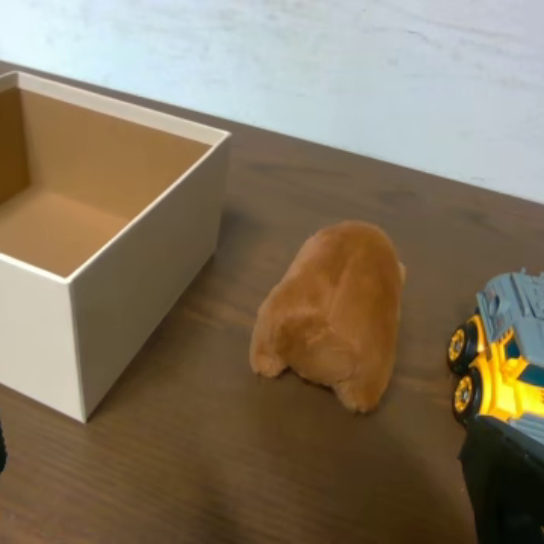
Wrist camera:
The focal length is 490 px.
> If this photo were mirrored horizontally, which would appear on the left, the plush or the truck?
Options: the plush | the truck
the truck
> Trimming the picture from its left side, which would disappear sooner: the plush or the truck?
Options: the truck | the plush
the plush
